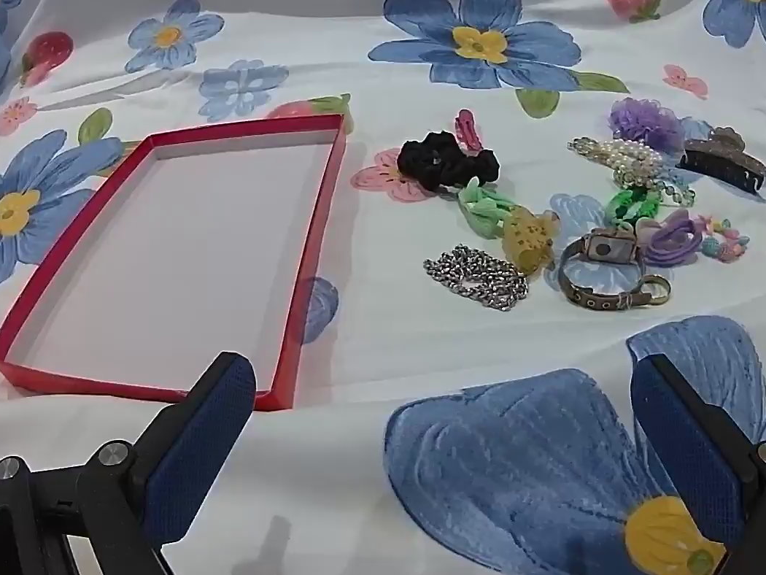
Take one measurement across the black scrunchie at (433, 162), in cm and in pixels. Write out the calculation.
Actual size ~ 7.4 cm
Opposite edges: (398, 167), (491, 153)
Size in pixels = sqrt((491 - 398)**2 + (167 - 153)**2) = 94 px
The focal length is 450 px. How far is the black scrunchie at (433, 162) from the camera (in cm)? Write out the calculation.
Distance = focal length * actual size / size in pixels = 450 * 7.4 / 94 = 35.4 cm
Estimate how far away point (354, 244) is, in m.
0.295
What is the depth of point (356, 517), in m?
0.142
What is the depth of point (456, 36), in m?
0.570
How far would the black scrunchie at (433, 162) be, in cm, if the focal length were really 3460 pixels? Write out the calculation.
Distance = focal length * actual size / size in pixels = 3460 * 7.4 / 94 = 272.4 cm
